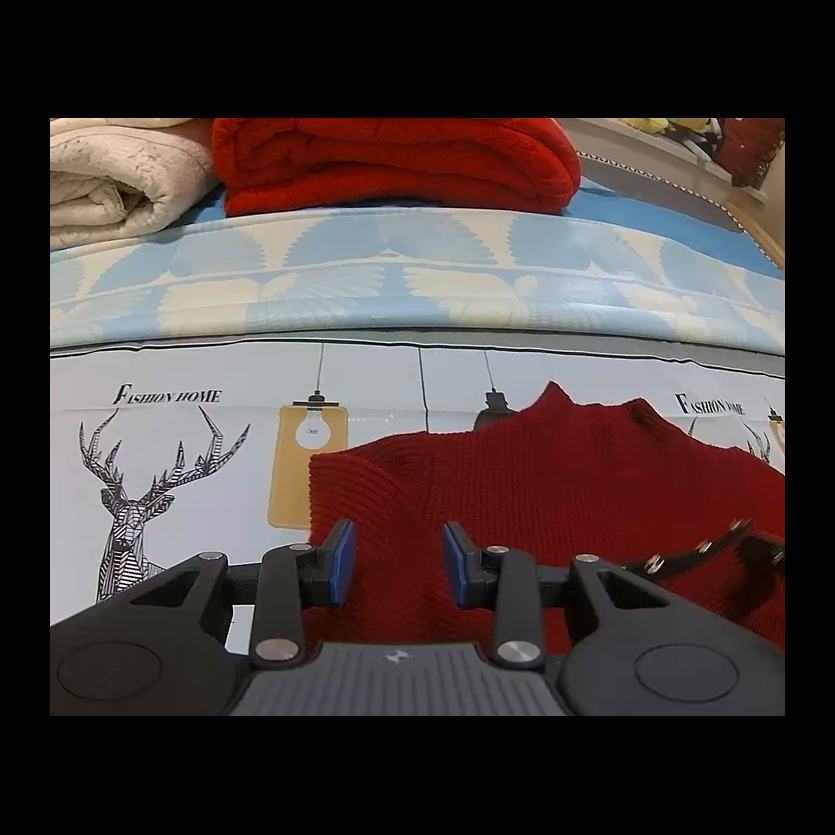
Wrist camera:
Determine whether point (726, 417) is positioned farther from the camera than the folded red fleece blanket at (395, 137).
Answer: no
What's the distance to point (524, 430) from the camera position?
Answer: Point (524, 430) sits about 33.7 cm away.
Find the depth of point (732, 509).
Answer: Around 31.3 cm.
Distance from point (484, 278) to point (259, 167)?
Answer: Around 36.6 cm, point to point.
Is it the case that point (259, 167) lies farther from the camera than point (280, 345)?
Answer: yes
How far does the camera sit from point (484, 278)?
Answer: It's about 48.2 cm away.
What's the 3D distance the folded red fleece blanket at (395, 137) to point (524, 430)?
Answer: It's about 42.9 cm.
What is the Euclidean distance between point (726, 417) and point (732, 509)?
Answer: My estimate is 14.3 cm.
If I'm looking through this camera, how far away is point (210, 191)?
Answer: I'd estimate 55.8 cm.
